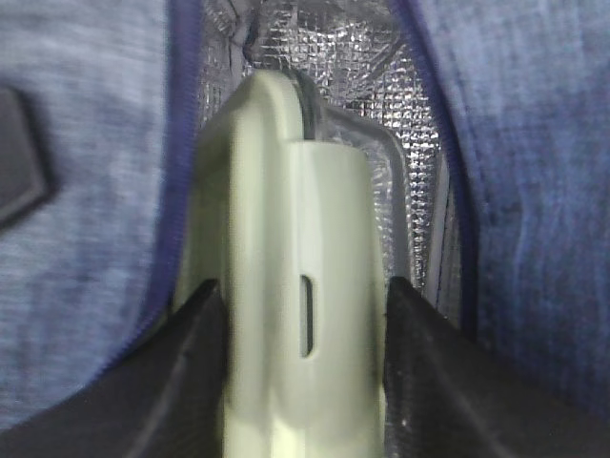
the spot at pixel (343,307) distance from lens (centimeters): 9
estimated depth of the spot at pixel (316,213) (centimeters): 9
depth at the lunch box seen at (296,239) (centimeters): 9
